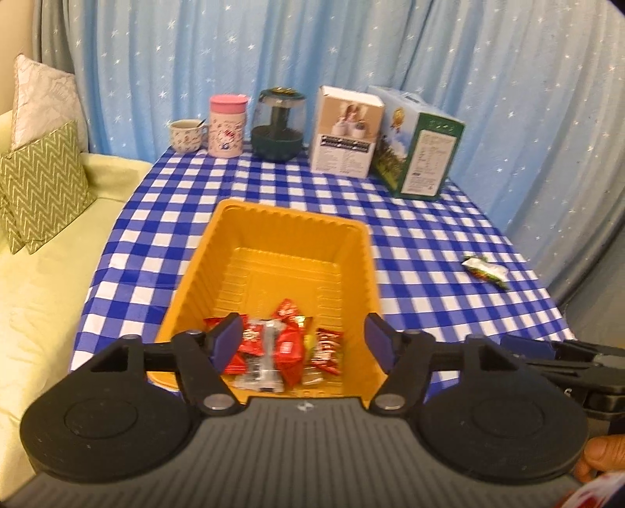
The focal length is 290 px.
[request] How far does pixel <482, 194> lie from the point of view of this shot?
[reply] 945 mm
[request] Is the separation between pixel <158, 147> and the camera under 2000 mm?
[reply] yes
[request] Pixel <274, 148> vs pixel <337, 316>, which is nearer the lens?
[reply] pixel <337, 316>
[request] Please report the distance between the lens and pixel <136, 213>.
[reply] 445 mm
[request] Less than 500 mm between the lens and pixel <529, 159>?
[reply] no
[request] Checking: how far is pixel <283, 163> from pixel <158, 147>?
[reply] 652 mm
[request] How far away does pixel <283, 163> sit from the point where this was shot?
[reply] 668 mm
